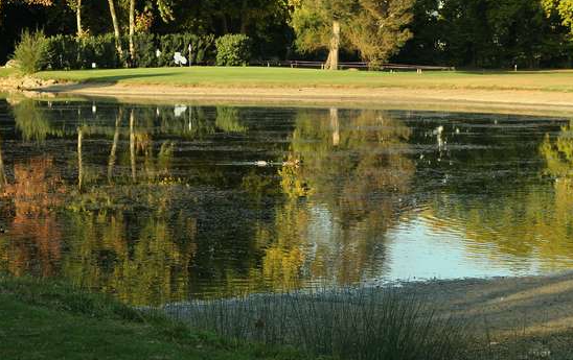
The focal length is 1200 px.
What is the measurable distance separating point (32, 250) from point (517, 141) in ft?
70.2

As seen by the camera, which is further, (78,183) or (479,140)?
(479,140)

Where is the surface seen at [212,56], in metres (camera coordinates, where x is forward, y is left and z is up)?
(78.77, 4.88, 8.16)

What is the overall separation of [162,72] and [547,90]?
23.5 metres

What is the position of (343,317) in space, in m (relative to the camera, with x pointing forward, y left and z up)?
(12.18, -0.58, -1.40)

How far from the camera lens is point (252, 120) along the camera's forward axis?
4402 cm

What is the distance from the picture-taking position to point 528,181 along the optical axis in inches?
1020

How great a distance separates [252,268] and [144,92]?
147 feet

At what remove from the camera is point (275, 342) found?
1061cm

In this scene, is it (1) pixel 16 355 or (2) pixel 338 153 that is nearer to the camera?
(1) pixel 16 355

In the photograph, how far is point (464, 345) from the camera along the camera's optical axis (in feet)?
37.1

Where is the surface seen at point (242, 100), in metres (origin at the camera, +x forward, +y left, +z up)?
(56.60, 2.11, 3.77)

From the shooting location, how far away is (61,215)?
20.5 m

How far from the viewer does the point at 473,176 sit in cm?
2666

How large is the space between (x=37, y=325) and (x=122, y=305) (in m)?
1.73

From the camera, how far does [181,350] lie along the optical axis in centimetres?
974

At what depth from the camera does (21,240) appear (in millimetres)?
17887

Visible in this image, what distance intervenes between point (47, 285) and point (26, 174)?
1355cm

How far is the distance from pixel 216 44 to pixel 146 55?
5092 mm

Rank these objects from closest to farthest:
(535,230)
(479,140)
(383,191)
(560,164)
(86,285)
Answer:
1. (86,285)
2. (535,230)
3. (383,191)
4. (560,164)
5. (479,140)

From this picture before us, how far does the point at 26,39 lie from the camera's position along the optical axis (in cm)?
6905

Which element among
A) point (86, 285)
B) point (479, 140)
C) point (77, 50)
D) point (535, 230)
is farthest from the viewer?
point (77, 50)

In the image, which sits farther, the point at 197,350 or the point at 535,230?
the point at 535,230
